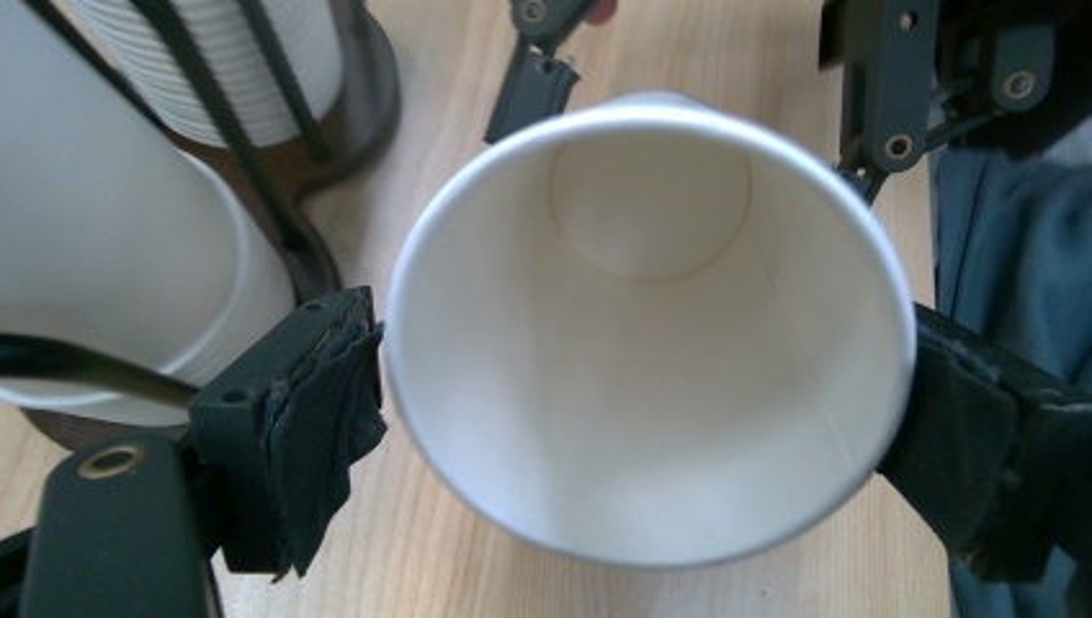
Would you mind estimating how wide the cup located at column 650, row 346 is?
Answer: 71 millimetres.
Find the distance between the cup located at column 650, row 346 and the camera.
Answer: 126 millimetres.
